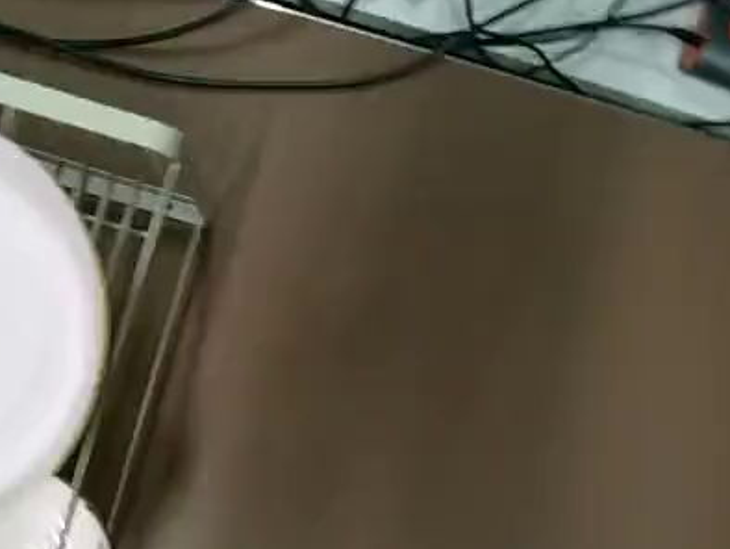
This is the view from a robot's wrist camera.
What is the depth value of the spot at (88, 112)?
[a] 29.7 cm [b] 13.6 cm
a
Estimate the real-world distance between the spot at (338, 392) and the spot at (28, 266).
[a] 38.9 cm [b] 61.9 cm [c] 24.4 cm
c
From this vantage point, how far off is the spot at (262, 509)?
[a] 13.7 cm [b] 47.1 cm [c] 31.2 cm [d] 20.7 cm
b
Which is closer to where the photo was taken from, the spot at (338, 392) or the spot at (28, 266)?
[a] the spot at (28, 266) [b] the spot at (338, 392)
a
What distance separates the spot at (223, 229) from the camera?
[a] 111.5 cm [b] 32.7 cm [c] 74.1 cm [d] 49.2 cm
d
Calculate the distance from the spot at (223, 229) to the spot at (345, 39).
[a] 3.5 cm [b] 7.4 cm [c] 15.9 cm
c
